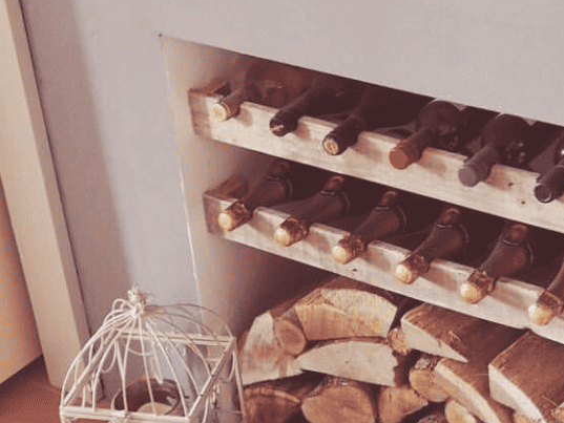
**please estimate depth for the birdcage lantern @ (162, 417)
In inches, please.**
From the lens, the birdcage lantern @ (162, 417) is about 89.2in away.

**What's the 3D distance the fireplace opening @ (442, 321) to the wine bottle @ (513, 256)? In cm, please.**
The vector from the fireplace opening @ (442, 321) to the wine bottle @ (513, 256) has a length of 14.1cm.

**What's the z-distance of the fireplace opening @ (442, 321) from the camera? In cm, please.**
The camera sees the fireplace opening @ (442, 321) at a depth of 225.2cm.

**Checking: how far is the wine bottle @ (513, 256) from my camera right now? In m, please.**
Along the camera's viewing axis, the wine bottle @ (513, 256) is 2.182m out.

